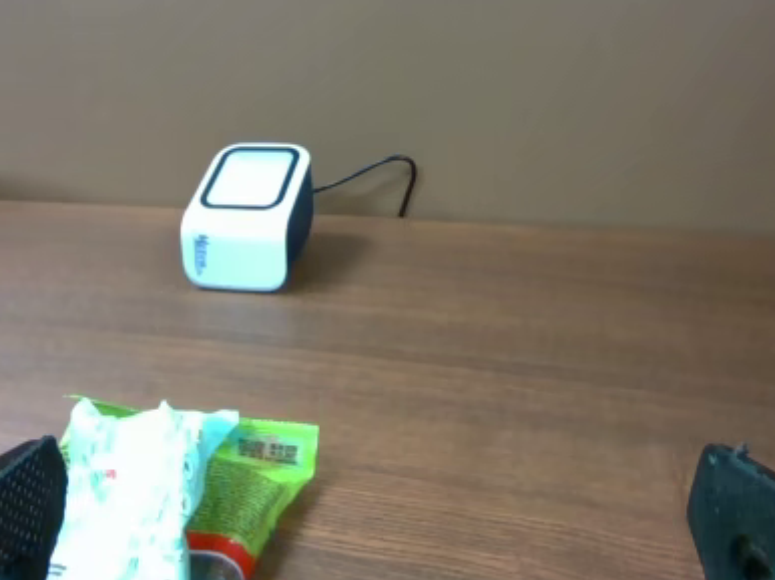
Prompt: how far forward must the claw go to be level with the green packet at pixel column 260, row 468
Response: 0.172 metres

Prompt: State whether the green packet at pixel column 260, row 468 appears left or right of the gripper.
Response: Left

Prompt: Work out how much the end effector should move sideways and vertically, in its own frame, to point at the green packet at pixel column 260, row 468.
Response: Left: 0.059 metres / down: 0.167 metres

